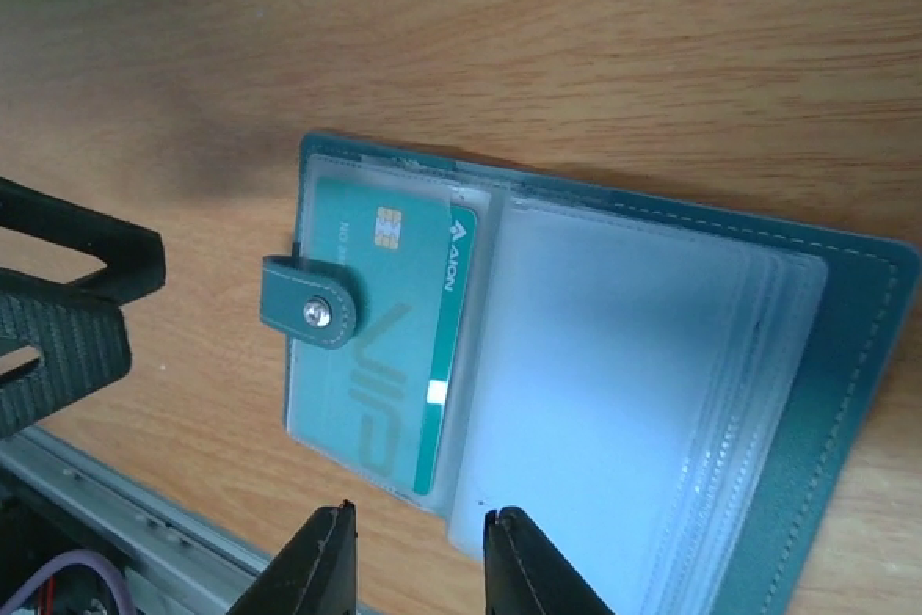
(1) If the card holder at (645,371) were knocked straight sideways toward the closer of the photo's left and right edges, which edge would it head for, left or right?
Solution: Right.
(2) To slide the card holder at (645,371) to the nearest side edge of the photo, which way should it move, left or right?
Solution: Right.
